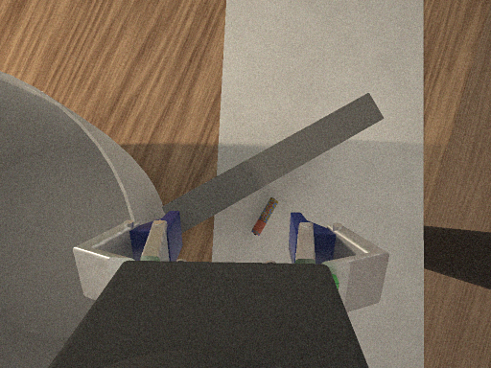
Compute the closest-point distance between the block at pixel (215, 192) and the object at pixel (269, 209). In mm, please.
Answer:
about 16 mm
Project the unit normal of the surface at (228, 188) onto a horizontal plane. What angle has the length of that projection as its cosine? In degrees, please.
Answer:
about 90°
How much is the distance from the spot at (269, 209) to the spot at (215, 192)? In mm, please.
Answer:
about 136 mm
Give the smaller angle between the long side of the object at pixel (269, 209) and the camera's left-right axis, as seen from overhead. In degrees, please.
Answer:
about 59°
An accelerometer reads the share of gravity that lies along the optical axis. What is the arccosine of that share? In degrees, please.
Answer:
about 6°
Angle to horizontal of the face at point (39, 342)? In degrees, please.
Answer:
about 76°
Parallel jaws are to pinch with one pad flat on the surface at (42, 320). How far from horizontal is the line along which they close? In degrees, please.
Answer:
about 90°
